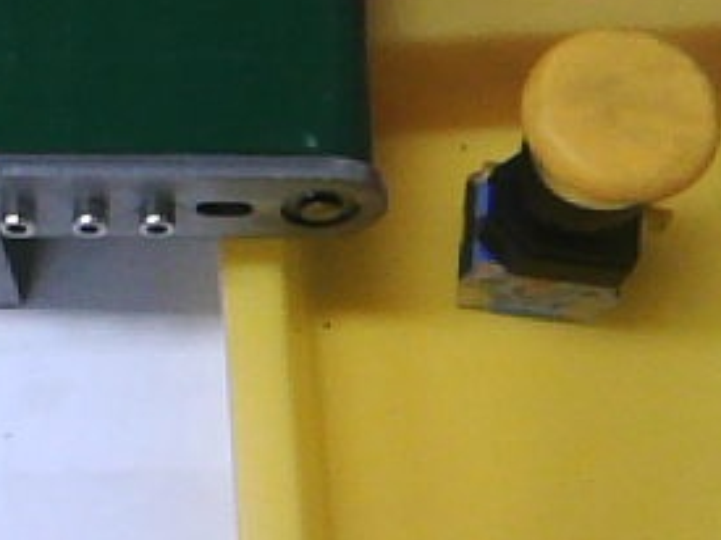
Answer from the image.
(1) Is the spot at x=153, y=203 or the spot at x=342, y=376 the nearer one?
Solution: The spot at x=153, y=203.
(2) I'm trying to figure out if the spot at x=688, y=197 or the spot at x=218, y=507 is closer to the camera. Which?
Solution: The spot at x=218, y=507.
(3) Does the spot at x=137, y=268 or the spot at x=612, y=213 sit farther from the camera?
Solution: The spot at x=137, y=268.
